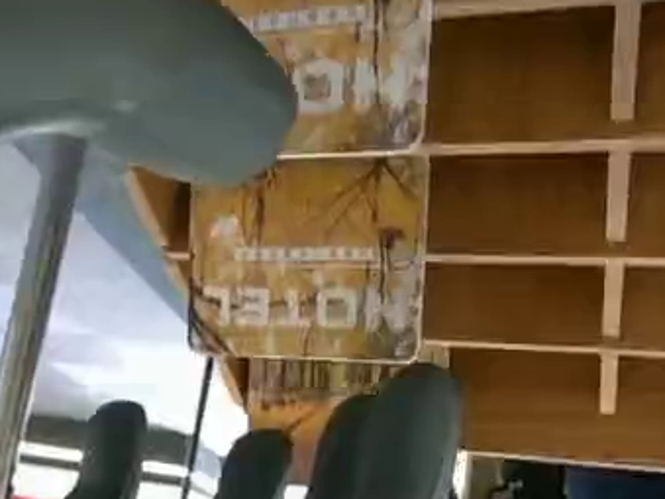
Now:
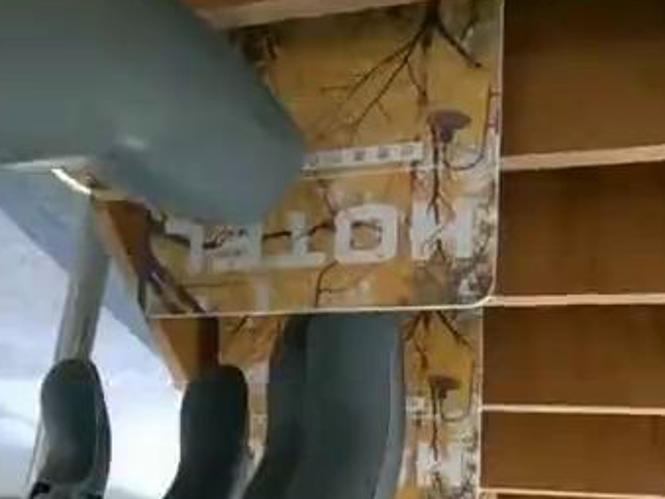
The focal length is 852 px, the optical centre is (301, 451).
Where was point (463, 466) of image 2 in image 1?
[407, 311]
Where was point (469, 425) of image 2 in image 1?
[414, 273]
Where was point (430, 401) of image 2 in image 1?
[378, 251]
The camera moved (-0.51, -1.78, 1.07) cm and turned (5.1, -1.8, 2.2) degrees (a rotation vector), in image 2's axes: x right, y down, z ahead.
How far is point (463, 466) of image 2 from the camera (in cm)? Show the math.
In image 1: (407, 311)
Lens distortion: small
Without the rotation = (407, 311) rotated by (-5.1, 1.8, -2.2) degrees = (429, 383)
Parallax in y = 383 - 466 = -83 px
Pixels from centre = 383 - 451 = -68 px
Depth = (focal length * move down - pixels from centre * move ahead) / parallax = (852 * (-1.78) - (-68) * 1.07) / (-83) = (-1516.56 - (-72.76)) / (-83) = -1443.8 / (-83) = 17.4 cm
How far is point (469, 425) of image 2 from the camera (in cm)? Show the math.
In image 1: (414, 273)
Lens distortion: small
Without the rotation = (414, 273) rotated by (-5.1, 1.8, -2.2) degrees = (434, 346)
Parallax in y = 346 - 425 = -79 px
Pixels from centre = 346 - 451 = -105 px
Depth = (focal length * move down - pixels from centre * move ahead) / parallax = (852 * (-1.78) - (-105) * 1.07) / (-79) = (-1516.56 - (-112.35)) / (-79) = -1404.21 / (-79) = 17.8 cm
